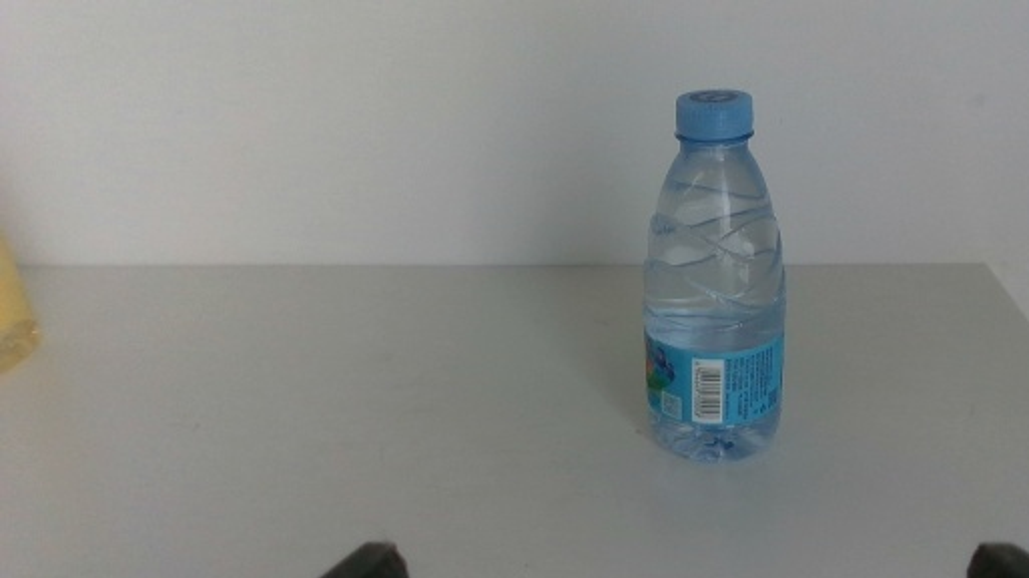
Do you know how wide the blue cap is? 29 millimetres
